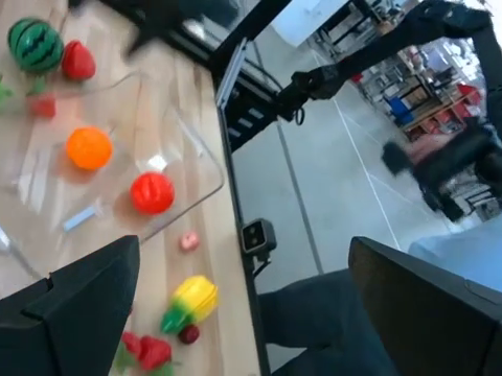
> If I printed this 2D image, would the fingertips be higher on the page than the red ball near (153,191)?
No.
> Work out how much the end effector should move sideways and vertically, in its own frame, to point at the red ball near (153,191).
Left: 86 mm, then down: 85 mm.
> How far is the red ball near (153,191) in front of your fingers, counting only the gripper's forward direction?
~291 mm.
